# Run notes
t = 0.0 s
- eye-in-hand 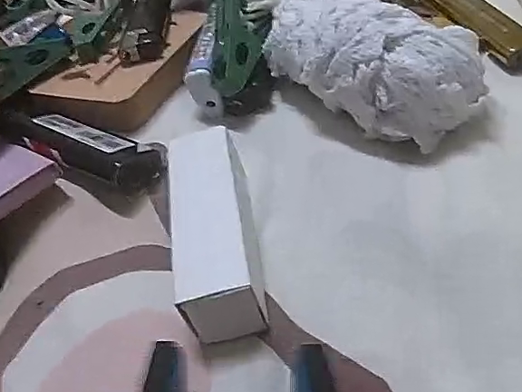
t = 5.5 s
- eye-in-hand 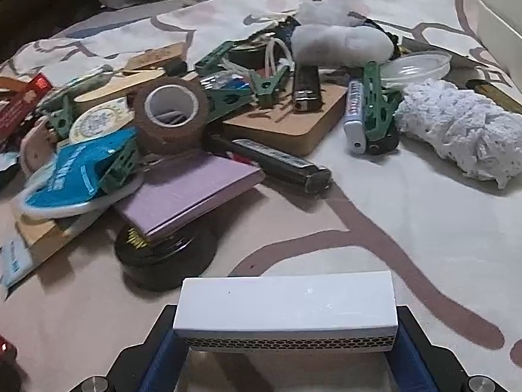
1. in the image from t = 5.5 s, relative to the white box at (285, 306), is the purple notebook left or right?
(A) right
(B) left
B
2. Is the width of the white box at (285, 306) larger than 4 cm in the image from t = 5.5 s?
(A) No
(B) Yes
A
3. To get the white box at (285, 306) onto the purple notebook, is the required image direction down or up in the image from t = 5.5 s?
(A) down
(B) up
B
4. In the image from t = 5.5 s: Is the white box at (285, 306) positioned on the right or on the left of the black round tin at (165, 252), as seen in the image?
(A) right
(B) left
A
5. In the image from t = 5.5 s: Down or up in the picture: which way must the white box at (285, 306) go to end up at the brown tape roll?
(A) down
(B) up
B
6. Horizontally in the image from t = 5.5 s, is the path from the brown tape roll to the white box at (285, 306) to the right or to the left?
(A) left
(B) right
B
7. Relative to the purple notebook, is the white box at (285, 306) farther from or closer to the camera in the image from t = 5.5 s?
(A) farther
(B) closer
B
